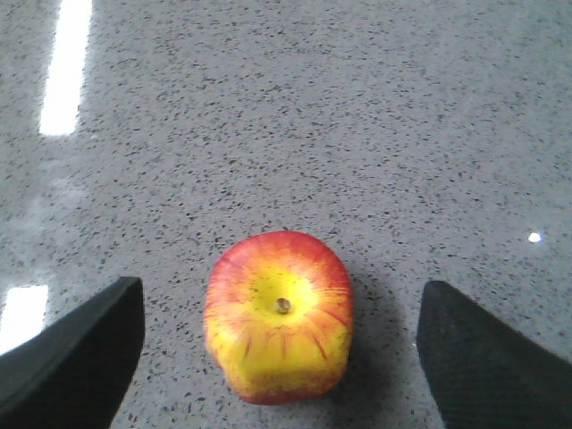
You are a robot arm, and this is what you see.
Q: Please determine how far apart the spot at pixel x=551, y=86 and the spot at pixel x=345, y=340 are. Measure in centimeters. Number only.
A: 26.2
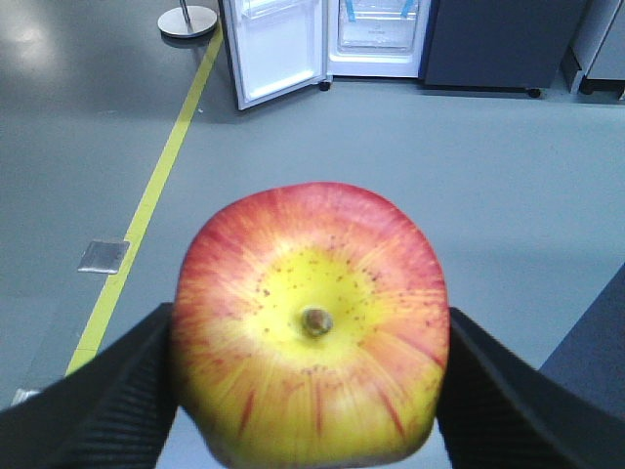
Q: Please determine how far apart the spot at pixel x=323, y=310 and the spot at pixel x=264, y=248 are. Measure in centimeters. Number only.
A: 2.0
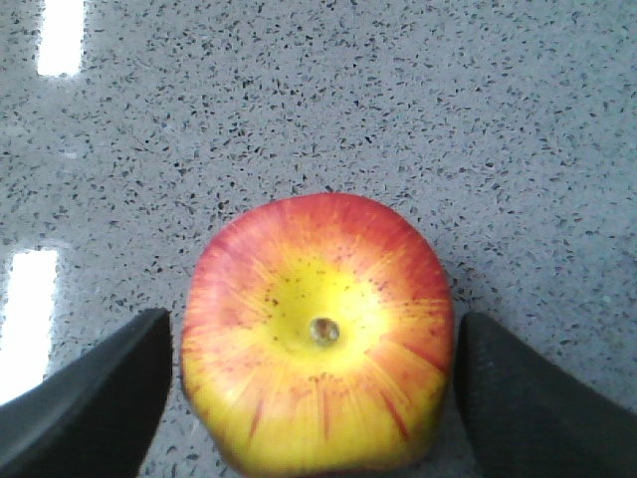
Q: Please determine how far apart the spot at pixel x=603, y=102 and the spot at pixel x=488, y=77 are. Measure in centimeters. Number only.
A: 4.7
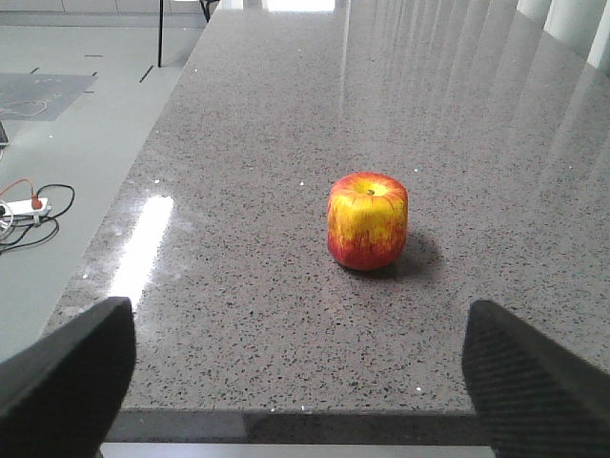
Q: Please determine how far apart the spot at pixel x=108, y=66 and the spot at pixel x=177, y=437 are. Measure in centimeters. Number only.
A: 324.1
